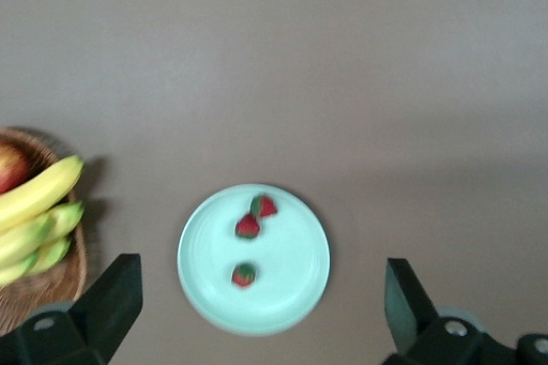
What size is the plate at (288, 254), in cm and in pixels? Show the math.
Physical size ~ 20.4 cm
Edges: (253, 184), (253, 335)
Size in pixels = 335 - 184 = 151 px
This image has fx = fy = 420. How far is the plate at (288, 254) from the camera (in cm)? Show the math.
Distance from the camera = focal length * physical size / size in pixels = 420 * 20.4 / 151 = 56.7 cm
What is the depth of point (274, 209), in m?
0.542
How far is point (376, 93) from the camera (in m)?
0.545
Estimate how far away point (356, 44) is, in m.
0.541
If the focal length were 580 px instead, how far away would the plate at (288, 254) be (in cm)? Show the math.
Distance from the camera = focal length * physical size / size in pixels = 580 * 20.4 / 151 = 78.4 cm
